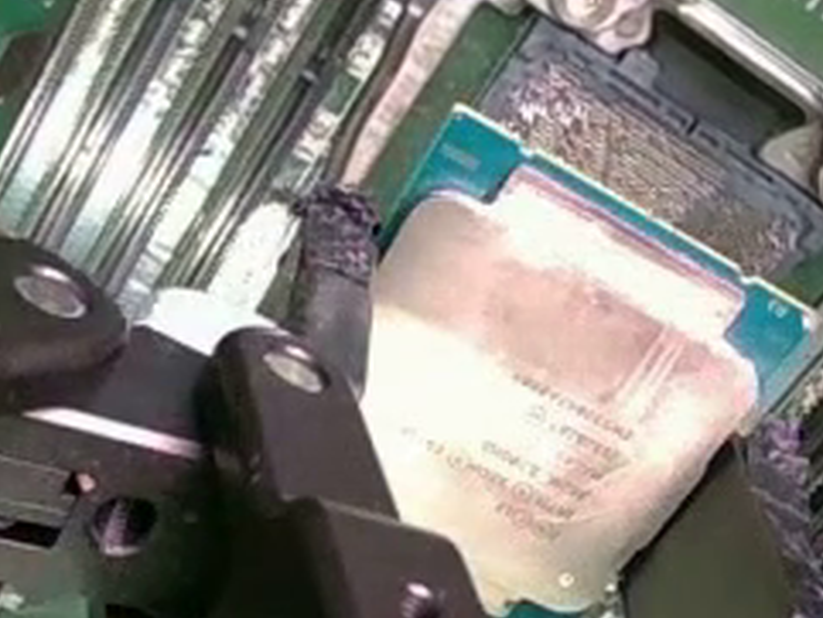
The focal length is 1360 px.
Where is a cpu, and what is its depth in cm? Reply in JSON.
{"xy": [585, 356], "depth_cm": 14.2}
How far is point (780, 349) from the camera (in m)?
0.15
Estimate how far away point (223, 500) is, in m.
0.10
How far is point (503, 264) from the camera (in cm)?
13.7
